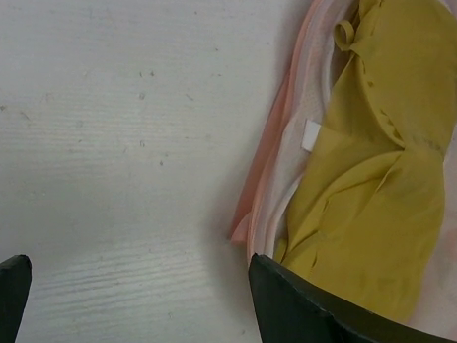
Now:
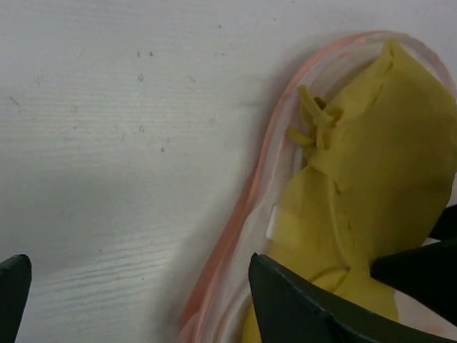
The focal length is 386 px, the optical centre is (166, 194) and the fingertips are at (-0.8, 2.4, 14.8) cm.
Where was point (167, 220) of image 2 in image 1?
[164, 230]
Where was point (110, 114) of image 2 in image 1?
[112, 129]
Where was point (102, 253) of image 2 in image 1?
[102, 260]
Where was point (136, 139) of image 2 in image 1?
[137, 153]
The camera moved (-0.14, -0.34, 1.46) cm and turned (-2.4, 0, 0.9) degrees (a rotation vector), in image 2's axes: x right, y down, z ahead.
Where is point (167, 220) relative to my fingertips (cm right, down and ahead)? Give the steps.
Same point in image 1: (164, 230)
Lens distortion: small
Without the rotation = (164, 230) rotated by (2.4, 0, -0.9) degrees = (164, 214)
Shift in y = 214 - 220 = -6 px, too small to triangulate
Depth: about 24.1 cm
Right of the camera = (x - centre x) * depth / focal length = (167 - 166) * 24.1 / 386 = 0.1 cm
Down from the camera = (y - centre y) * depth / focal length = (220 - 194) * 24.1 / 386 = 1.6 cm
From the fingertips = (right, down, depth) - fingertips = (0.1, 1.6, 24.1) - (-0.8, 2.4, 14.8) = (0.9, -0.8, 9.3) cm
Between the fingers? no
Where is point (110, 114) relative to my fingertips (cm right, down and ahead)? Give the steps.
Same point in image 1: (112, 129)
Lens distortion: small
Without the rotation = (112, 129) rotated by (2.4, 0, -0.9) degrees = (110, 113)
Shift in y = 113 - 114 = -1 px, too small to triangulate
Depth: about 22.4 cm
Right of the camera = (x - centre x) * depth / focal length = (110 - 166) * 22.4 / 386 = -3.2 cm
Down from the camera = (y - centre y) * depth / focal length = (114 - 194) * 22.4 / 386 = -4.6 cm
From the fingertips = (right, down, depth) - fingertips = (-3.2, -4.6, 22.4) - (-0.8, 2.4, 14.8) = (-2.4, -7.0, 7.6) cm
Between the fingers? no
